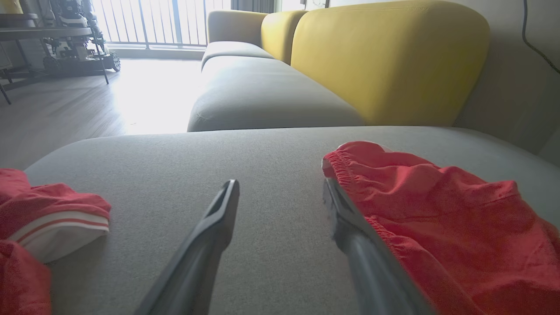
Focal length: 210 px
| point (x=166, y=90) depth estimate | 187.3 centimeters. |
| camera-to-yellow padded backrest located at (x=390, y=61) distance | 63.8 centimeters. |
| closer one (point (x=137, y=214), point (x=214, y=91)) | Point (x=137, y=214). |
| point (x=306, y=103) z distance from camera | 68.1 centimeters. |
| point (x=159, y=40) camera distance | 321.7 centimeters. |
